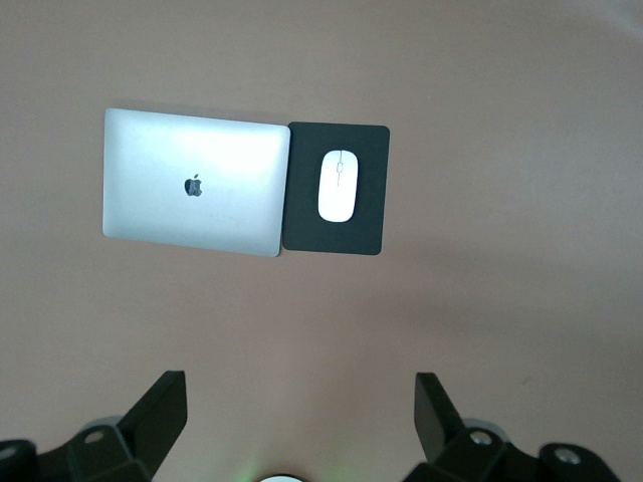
camera-to-spot at pixel x=613, y=191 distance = 62 centimeters
the spot at pixel x=502, y=151 / the spot at pixel x=421, y=185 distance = 14 centimeters
camera range to the spot at pixel x=502, y=151 = 62 centimeters
dist the spot at pixel x=613, y=191 to the spot at pixel x=612, y=328 = 23 centimeters
the spot at pixel x=454, y=324 range from camera = 66 centimeters
depth of the spot at pixel x=56, y=87 = 63 centimeters
the spot at pixel x=421, y=185 camera distance = 63 centimeters
